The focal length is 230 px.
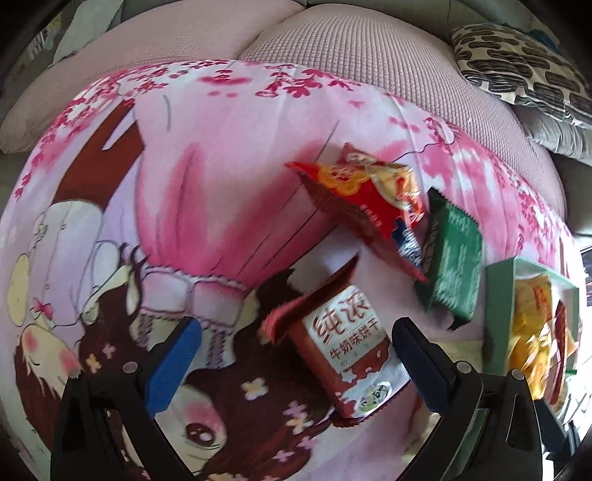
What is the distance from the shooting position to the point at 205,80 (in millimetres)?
150

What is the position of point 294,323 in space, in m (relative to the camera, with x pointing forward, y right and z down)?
(0.093, 0.000, 0.029)

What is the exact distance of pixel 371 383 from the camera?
0.286 ft

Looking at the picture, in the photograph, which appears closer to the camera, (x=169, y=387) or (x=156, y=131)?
(x=169, y=387)

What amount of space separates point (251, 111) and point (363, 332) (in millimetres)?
160

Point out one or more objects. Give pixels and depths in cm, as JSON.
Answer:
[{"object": "pink cartoon-print blanket", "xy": [222, 155], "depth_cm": 12.8}, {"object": "red snack bag", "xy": [365, 196], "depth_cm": 8.5}, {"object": "green wrapper", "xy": [451, 259], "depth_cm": 10.8}]

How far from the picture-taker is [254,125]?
13.8 cm

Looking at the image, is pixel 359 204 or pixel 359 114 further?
pixel 359 114

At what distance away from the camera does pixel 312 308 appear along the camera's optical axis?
3.78 inches

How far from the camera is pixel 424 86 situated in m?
0.193

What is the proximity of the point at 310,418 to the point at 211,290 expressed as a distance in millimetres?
89

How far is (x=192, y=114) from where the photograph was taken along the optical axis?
0.438 feet

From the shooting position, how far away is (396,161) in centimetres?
14.5

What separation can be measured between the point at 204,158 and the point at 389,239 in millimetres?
116

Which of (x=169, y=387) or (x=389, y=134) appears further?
(x=389, y=134)

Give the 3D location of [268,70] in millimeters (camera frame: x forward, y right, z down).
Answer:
(164, -26, -178)

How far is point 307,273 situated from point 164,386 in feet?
0.287

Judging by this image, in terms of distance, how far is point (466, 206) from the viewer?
145 mm
